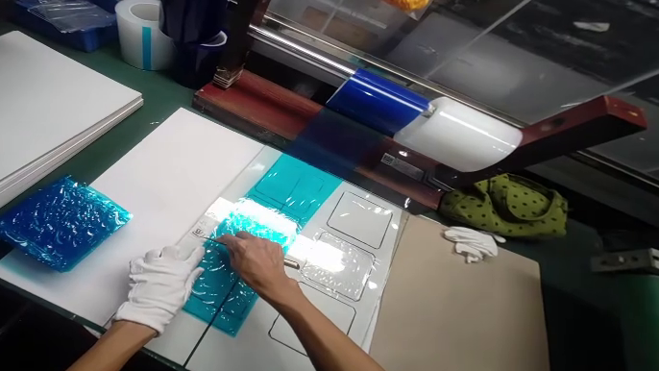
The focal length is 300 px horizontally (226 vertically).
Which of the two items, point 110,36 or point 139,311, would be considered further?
point 110,36

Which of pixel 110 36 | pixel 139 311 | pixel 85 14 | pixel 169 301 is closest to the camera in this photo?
pixel 139 311

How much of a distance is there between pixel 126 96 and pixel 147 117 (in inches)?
2.53

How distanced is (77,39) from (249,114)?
17.01 inches

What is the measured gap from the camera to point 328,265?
1403 millimetres

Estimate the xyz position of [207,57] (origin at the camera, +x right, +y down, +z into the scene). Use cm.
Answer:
(-23.1, -33.9, 53.7)

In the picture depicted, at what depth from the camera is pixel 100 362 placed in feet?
0.841

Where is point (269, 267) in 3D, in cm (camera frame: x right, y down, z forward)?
(-7.7, 14.2, 39.2)

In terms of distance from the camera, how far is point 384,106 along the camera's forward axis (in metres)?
0.548

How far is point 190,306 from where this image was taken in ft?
1.352

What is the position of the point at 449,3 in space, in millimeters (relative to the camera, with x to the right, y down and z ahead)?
(165, -348, 487)

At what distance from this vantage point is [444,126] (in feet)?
1.773

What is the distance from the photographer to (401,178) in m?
0.699

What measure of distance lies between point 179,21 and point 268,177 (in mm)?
419

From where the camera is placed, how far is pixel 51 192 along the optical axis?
0.333m

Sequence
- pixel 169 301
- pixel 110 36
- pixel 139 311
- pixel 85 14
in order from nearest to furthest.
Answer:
pixel 139 311, pixel 169 301, pixel 85 14, pixel 110 36

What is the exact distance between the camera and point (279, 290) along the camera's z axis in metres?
0.374

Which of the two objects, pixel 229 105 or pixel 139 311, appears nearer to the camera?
pixel 139 311

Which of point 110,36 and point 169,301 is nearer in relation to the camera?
point 169,301

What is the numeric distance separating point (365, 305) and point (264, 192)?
0.301 m

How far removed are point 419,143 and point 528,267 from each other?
0.462m

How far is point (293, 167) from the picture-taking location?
60.1 centimetres

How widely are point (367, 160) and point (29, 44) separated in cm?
72.1
